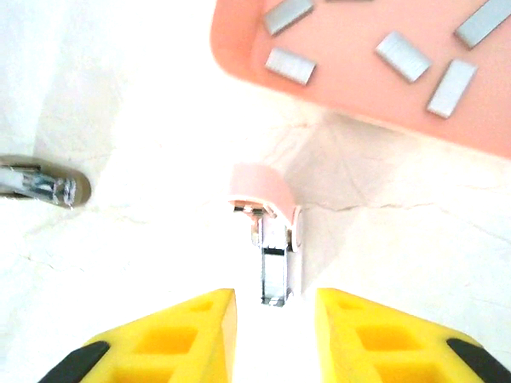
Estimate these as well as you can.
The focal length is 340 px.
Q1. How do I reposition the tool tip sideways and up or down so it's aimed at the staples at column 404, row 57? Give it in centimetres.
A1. 6.8 centimetres right; 5.3 centimetres up.

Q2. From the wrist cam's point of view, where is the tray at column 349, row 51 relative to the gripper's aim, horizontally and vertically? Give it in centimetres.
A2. 4.2 centimetres right; 5.5 centimetres up.

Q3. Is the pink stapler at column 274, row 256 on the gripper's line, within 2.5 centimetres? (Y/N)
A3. N.

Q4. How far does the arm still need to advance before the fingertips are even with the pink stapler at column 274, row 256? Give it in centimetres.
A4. About 8.1 centimetres.

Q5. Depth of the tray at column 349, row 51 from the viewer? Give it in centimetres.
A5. About 18.3 centimetres.

